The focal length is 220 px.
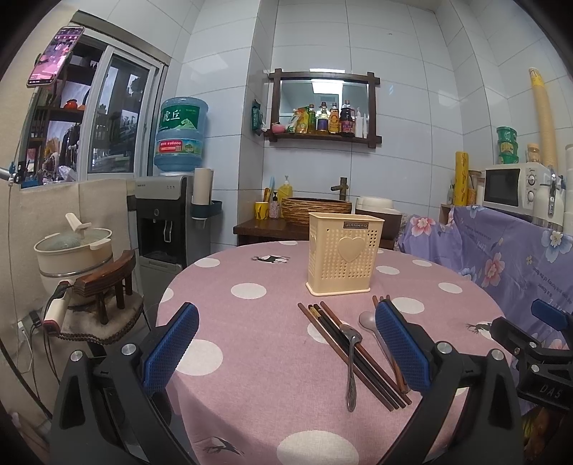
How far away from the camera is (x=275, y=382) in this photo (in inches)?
8.13

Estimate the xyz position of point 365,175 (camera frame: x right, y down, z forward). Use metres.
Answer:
(0.520, -0.431, 1.345)

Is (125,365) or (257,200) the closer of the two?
(125,365)

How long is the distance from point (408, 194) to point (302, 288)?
1.242 meters

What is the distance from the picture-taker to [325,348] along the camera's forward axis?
0.269m

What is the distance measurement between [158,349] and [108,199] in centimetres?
107.1

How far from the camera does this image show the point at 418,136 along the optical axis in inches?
47.36

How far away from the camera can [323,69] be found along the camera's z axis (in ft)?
3.969

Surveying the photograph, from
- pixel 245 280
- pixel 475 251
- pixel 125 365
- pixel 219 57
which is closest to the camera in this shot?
pixel 125 365

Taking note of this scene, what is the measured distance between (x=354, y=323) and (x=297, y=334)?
0.096 metres

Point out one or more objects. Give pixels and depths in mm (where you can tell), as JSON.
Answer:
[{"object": "small stool", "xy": [107, 286], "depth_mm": 368}, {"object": "water dispenser", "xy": [168, 211]}, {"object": "cream perforated utensil holder", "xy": [343, 253], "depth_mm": 403}, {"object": "small metal spoon", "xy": [352, 361], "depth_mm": 235}, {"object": "round pink dotted table", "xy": [251, 365], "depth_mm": 230}, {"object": "pot", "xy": [73, 250]}]

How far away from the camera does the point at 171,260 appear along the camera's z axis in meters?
0.960

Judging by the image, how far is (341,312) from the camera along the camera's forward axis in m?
0.359

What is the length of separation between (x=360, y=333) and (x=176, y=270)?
0.907 m

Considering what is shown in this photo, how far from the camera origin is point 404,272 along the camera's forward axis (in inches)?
21.72

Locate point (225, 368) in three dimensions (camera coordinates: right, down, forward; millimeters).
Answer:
(-72, 151, 220)

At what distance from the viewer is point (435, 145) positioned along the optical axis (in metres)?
1.188

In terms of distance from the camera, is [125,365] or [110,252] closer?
[125,365]
